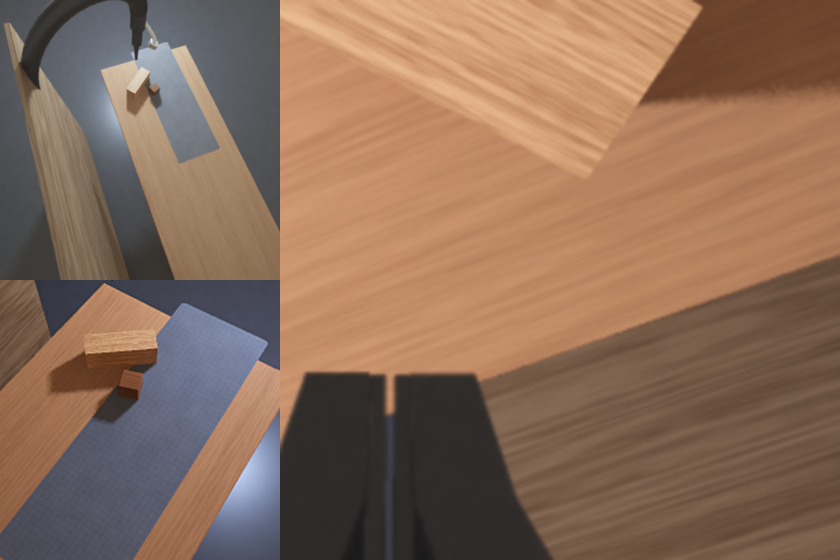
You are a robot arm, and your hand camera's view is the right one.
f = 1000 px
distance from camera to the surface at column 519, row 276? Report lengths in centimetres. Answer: 34.8
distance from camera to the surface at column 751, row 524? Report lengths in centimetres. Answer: 64.5
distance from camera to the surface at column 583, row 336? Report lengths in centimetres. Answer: 36.4
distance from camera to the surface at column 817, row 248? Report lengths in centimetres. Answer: 36.2
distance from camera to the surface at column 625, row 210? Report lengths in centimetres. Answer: 34.2
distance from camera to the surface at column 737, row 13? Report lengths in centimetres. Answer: 31.5
